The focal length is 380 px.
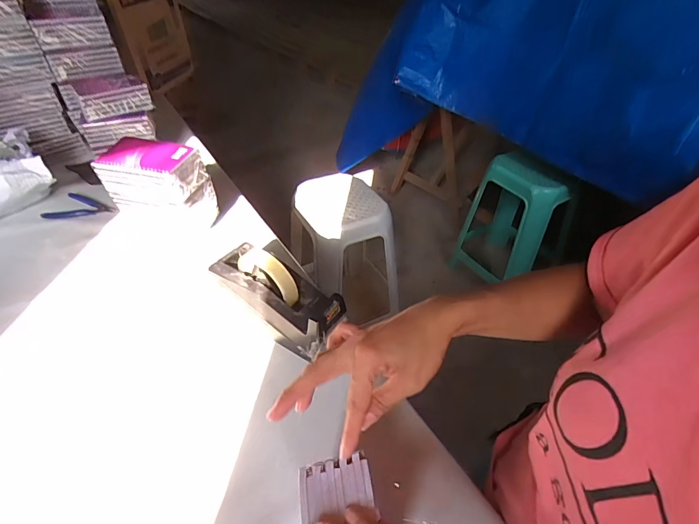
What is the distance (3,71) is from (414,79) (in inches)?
48.33

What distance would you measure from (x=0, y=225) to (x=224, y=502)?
28.15 inches

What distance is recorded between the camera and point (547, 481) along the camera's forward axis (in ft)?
0.915

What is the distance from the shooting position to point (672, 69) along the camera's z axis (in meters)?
0.967

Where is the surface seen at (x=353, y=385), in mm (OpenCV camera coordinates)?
(4, 95, 289)

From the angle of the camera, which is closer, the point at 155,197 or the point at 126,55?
the point at 155,197

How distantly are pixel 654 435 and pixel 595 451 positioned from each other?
0.040m

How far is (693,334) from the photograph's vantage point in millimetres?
187

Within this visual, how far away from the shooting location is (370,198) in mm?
1259

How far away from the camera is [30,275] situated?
2.229 feet

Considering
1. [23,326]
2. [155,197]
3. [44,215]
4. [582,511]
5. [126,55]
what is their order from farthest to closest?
[126,55]
[44,215]
[155,197]
[23,326]
[582,511]

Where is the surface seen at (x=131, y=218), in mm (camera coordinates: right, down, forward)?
(-351, -70, 662)

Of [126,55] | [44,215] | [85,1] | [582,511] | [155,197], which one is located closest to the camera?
[582,511]

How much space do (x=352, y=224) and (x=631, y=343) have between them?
0.985 m

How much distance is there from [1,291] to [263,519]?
1.898 ft

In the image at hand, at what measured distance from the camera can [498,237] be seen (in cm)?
183.8

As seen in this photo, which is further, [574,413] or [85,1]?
[85,1]

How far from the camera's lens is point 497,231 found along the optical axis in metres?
1.827

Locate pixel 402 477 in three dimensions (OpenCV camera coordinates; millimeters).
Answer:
(60, 236, 408)

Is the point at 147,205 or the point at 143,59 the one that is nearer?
the point at 147,205

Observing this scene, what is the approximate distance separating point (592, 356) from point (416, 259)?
157.5 centimetres

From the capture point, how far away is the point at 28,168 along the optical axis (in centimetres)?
74.9

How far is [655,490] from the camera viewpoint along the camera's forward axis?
7.39 inches
